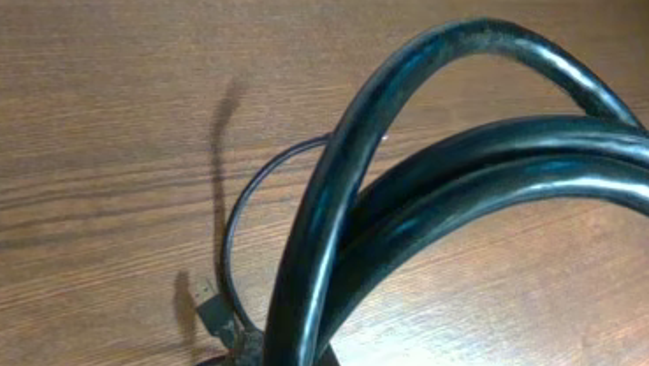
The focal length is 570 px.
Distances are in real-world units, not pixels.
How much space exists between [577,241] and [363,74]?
256 mm

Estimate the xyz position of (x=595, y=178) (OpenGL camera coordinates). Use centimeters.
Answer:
(4.0, 0.1, -8.8)

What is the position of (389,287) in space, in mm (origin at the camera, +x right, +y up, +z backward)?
(45, -72, -405)

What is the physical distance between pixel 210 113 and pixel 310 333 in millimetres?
302

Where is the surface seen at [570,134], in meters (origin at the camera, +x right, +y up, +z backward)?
(0.037, 0.007, -0.088)

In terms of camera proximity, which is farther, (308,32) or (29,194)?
(308,32)

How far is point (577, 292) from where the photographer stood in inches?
20.13

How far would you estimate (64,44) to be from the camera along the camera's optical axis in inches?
12.58

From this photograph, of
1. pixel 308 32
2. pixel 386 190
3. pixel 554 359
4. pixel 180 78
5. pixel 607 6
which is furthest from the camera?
pixel 607 6

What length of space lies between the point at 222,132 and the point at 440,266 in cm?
19.2

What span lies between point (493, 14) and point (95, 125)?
380mm

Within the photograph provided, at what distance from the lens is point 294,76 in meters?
0.400

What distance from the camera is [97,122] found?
0.320 metres

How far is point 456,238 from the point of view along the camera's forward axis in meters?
0.448

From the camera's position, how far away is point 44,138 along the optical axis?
0.303 metres

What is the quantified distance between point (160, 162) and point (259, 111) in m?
0.078

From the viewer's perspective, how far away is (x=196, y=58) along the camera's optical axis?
1.189 ft

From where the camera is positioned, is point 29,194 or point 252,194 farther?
point 252,194

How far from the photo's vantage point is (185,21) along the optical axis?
36.3 cm

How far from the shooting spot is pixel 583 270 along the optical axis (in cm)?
52.1

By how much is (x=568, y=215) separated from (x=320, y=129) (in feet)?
0.864

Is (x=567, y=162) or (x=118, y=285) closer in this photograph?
(x=567, y=162)

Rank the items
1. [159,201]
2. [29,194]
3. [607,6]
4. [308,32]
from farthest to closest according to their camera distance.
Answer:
[607,6] → [308,32] → [159,201] → [29,194]
